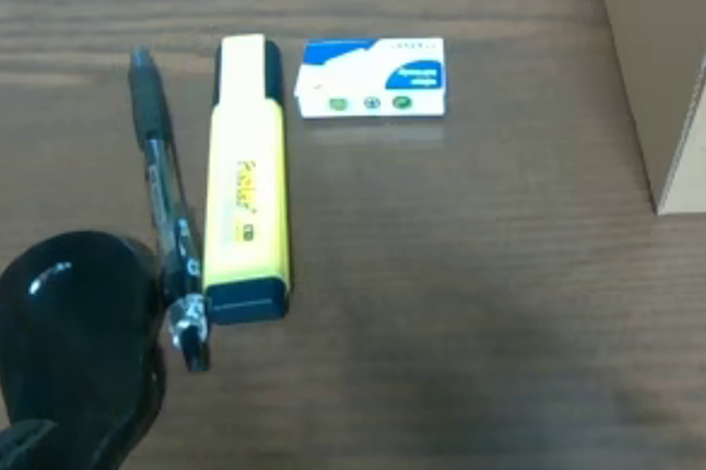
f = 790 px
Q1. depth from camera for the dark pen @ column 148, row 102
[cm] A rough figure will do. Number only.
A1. 28

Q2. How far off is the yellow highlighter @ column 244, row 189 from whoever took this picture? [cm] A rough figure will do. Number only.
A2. 25

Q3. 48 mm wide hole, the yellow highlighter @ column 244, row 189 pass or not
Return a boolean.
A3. true

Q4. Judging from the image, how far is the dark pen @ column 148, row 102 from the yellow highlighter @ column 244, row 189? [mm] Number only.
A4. 63

